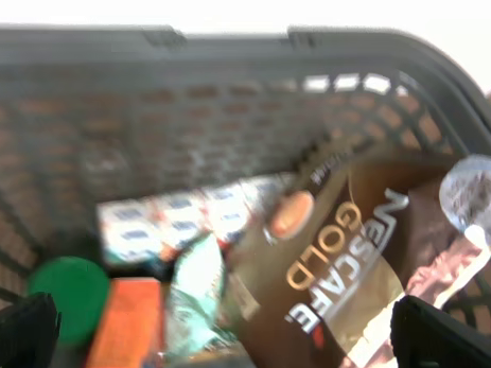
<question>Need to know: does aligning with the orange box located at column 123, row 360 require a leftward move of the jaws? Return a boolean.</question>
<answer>true</answer>
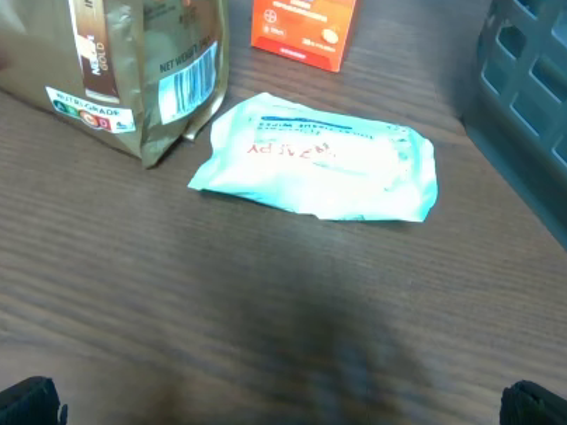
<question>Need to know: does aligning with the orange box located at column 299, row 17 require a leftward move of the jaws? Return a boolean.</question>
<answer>false</answer>
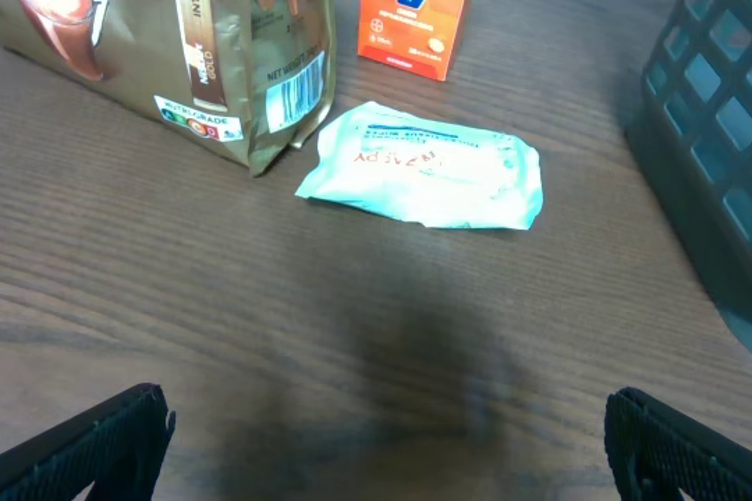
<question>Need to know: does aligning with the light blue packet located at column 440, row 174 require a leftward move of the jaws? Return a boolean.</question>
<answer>false</answer>
